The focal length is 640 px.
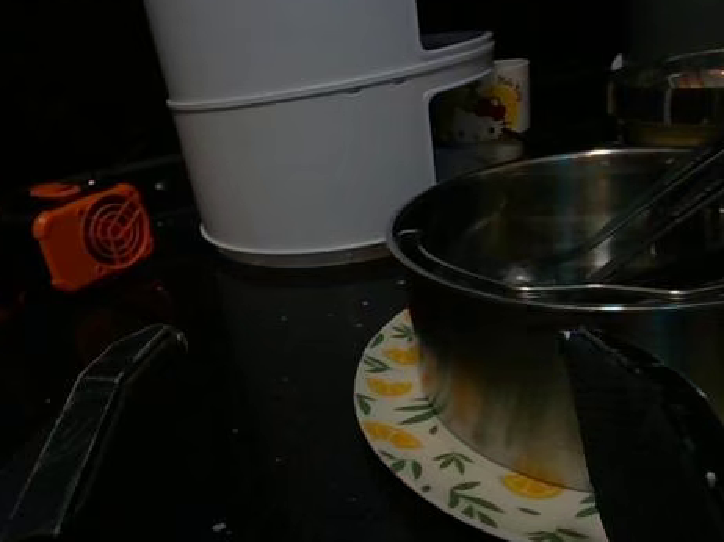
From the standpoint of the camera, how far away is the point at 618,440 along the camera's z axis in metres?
0.090

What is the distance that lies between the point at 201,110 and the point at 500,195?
0.206m

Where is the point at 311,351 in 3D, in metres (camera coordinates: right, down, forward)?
(-0.025, 0.039, 0.310)

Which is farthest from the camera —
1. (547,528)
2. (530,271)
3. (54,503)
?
(530,271)

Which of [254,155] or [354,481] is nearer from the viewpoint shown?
[354,481]

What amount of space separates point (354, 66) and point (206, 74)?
0.301 feet

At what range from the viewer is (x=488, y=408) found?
20.0 centimetres

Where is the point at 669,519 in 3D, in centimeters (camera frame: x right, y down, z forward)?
(3.6, 2.9, 7.6)

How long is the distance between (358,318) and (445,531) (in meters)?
0.155

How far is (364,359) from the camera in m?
0.277

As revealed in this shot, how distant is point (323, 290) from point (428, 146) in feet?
0.355

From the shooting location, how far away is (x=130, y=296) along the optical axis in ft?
1.360

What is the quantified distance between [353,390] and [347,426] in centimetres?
2.4

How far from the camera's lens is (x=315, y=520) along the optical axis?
0.206 metres

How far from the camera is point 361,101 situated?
14.45 inches

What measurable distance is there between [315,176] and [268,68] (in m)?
0.067

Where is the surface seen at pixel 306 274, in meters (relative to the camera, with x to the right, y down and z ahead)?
(-0.035, 0.002, 0.402)

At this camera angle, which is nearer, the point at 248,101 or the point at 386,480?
the point at 386,480

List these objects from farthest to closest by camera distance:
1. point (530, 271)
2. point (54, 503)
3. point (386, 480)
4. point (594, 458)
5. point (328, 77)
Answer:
1. point (328, 77)
2. point (530, 271)
3. point (386, 480)
4. point (594, 458)
5. point (54, 503)

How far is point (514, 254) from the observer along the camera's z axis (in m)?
0.285

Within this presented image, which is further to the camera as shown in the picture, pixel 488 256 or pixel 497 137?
pixel 497 137

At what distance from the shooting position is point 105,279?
0.436m

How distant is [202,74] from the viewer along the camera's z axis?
382 millimetres
